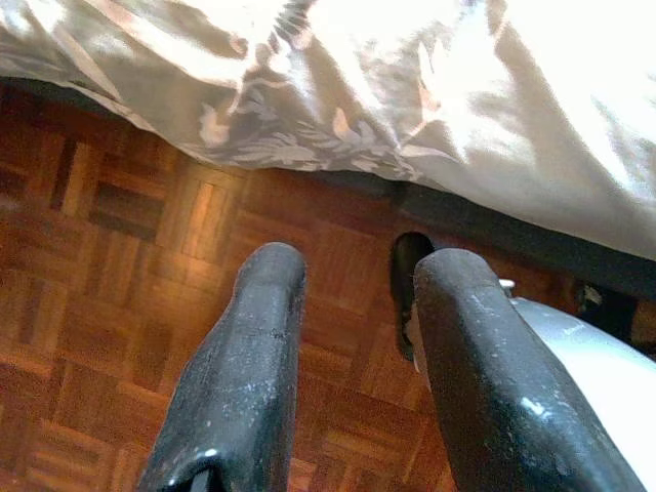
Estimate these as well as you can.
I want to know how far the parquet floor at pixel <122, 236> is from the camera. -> 72.2 centimeters
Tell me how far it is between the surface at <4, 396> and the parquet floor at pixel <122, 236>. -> 39.8 centimeters
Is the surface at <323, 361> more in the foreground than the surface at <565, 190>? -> no
